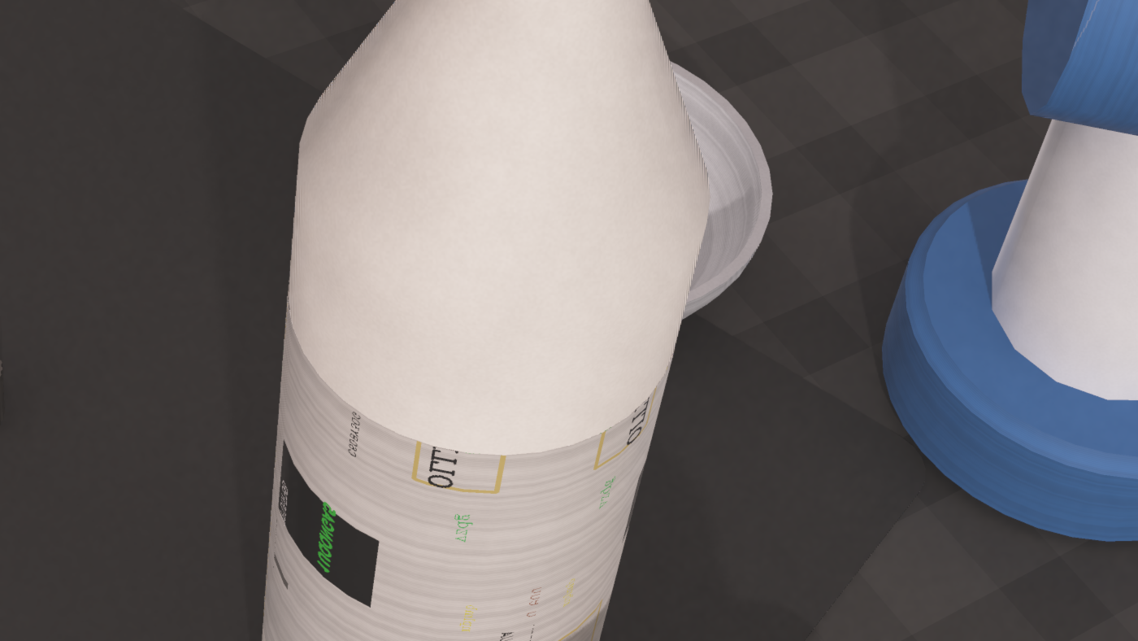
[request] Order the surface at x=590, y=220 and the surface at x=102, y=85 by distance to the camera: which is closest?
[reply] surface at x=590, y=220
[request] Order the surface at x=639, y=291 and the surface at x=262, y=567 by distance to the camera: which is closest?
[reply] surface at x=639, y=291
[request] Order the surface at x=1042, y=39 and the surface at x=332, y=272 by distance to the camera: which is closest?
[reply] surface at x=332, y=272
